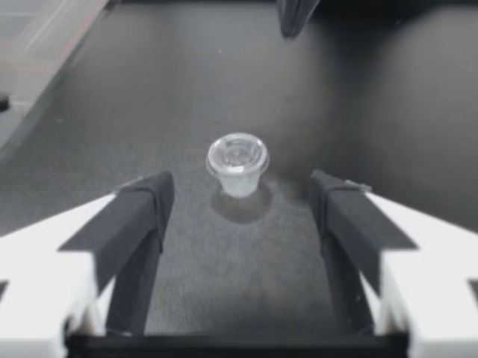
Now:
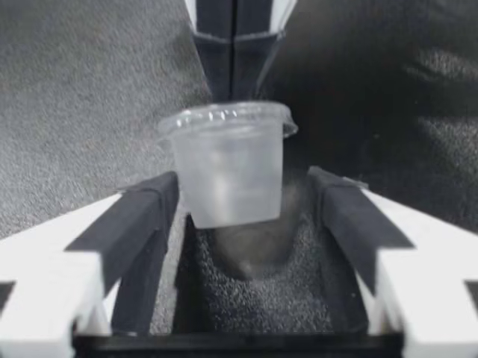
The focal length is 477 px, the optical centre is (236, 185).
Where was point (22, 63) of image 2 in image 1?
[126, 131]
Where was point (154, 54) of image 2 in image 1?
[196, 136]
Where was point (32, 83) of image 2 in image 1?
[131, 140]
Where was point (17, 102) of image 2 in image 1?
[123, 146]
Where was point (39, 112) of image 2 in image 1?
[135, 152]
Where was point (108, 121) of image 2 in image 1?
[170, 159]
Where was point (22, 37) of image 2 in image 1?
[127, 121]
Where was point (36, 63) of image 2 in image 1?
[134, 132]
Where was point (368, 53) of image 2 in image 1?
[295, 147]
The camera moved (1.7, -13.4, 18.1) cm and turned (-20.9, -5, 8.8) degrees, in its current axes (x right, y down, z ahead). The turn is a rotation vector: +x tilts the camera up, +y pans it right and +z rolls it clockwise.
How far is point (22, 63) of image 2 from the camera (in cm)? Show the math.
In image 1: (126, 131)
Lens distortion: small
Corrected for the turn = (126, 131) rotated by (20.9, 5, -8.8) degrees = (138, -41)
Parallax in x = 138 − 22 = 116 px
Pixels from centre = 138 − 236 = -98 px
Depth = (focal length × move right − pixels from centre × move ahead) / parallax = (477 × 1.7 − (-98) × 18.1) / 116 = (810.9 − (-1773.8)) / 116 = 2584.7 / 116 = 22.3 cm
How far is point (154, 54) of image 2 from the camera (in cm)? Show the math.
In image 1: (196, 136)
Lens distortion: small
Corrected for the turn = (196, 136) rotated by (20.9, 5, -8.8) degrees = (214, -50)
Parallax in y = -50 − 54 = -104 px
Pixels from centre = -50 − 185 = -235 px
Depth = (focal length × move down − pixels from centre × move ahead) / parallax = (477 × (-13.4) − (-235) × 18.1) / (-104) = (-6391.8 − (-4253.5)) / (-104) = -2138.3 / (-104) = 20.6 cm
